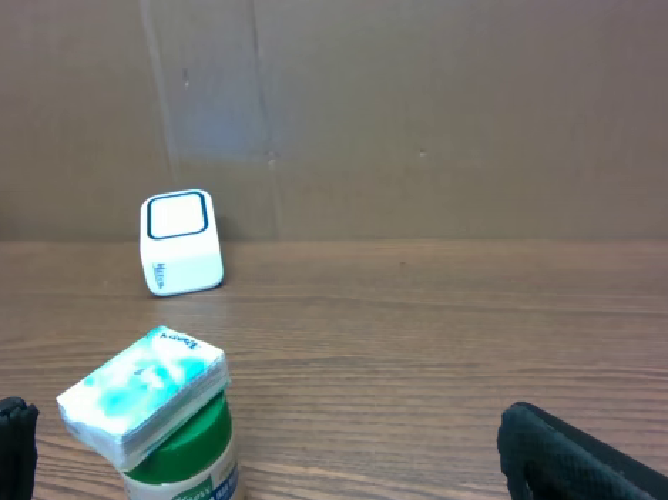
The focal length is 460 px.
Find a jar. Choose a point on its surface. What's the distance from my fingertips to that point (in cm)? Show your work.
Where the fingertips would meet: at (278, 424), depth ≈ 9.5 cm
Jar: at (184, 482), depth ≈ 23.4 cm
Ahead = object depth − fingertip depth = 23.4 − 9.5 = 13.9 cm
Right of the fingertips ≈ -4.8 cm
Down from the fingertips ≈ 8.1 cm
Straight-line distance = √(ahead² + right² + down²) = √(13.9² + (-4.8)² + 8.1²) = 16.8 cm
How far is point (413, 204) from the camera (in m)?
0.593
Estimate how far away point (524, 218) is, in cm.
56.7
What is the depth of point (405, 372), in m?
0.379
